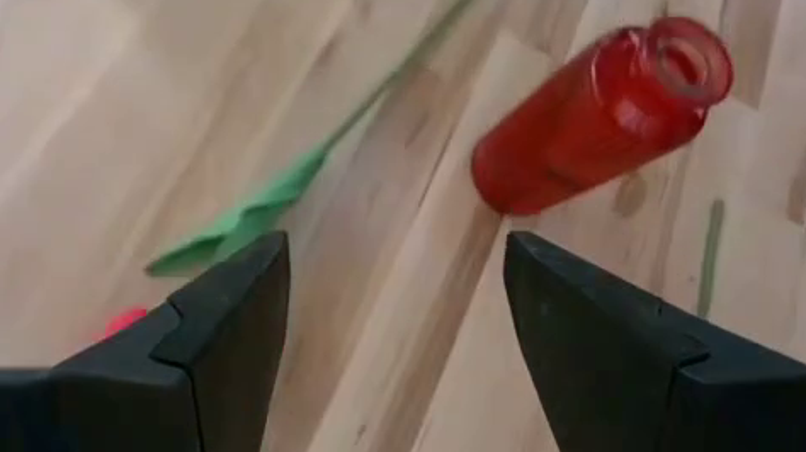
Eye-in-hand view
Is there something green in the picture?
Yes, there is.

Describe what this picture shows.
A shiny red bottle-shaped vase stands on a wooden surface near a long green item, a thin green strip and a partly hidden pinkish-red item, with two black gripper fingers in front.

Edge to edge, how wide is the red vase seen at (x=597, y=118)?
Probably around 51 millimeters.

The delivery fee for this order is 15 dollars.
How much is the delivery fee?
15 dollars

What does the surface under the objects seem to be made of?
It seems to be made of wood.

